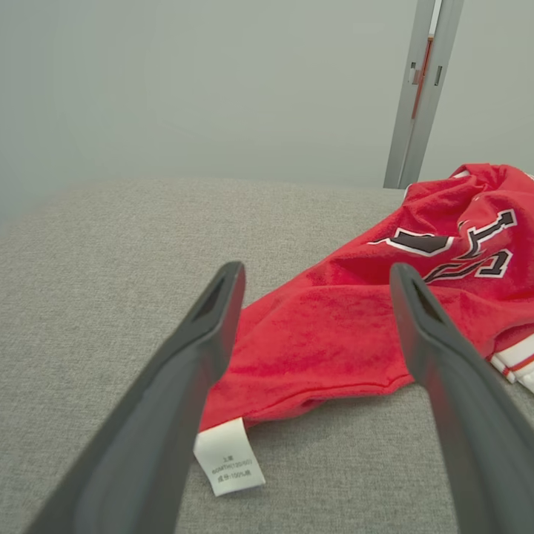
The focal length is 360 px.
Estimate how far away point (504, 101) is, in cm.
71.4
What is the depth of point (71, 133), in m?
0.756
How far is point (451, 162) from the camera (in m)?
0.782
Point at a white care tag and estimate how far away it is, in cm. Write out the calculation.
Position in the image: (228, 455)
Edge pixels: (214, 427), (238, 490)
Size in the image = sqrt((238 - 214)^2 + (490 - 427)^2) = 67 px
Actual size ≈ 3.3 cm
Depth = focal length * actual size / size in the image = 360 * 3.3 / 67 = 17.7 cm
